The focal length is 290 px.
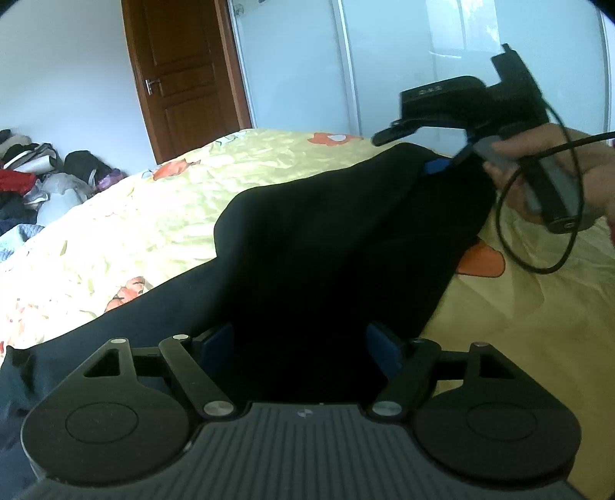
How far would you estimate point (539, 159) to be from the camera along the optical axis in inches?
5.77

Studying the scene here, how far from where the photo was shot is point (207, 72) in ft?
6.51

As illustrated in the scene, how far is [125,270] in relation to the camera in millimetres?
246

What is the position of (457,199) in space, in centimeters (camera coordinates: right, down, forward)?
(13.8, -5.3, 22.9)

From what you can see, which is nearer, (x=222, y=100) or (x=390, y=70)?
(x=390, y=70)

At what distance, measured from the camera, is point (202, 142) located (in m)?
2.23

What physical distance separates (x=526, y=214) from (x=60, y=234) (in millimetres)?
648

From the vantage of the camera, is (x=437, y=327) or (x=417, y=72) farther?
(x=417, y=72)

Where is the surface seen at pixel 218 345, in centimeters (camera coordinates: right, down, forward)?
(-3.8, 3.8, 11.9)

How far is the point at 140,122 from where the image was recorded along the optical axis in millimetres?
1855

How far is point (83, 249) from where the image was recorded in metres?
0.30

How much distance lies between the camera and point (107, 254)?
27.9 centimetres

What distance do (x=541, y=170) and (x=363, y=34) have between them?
0.75 m

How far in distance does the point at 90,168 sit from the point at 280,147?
1943mm

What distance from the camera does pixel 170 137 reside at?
204.1 cm

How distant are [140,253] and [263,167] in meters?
0.22

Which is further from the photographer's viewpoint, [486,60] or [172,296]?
[486,60]
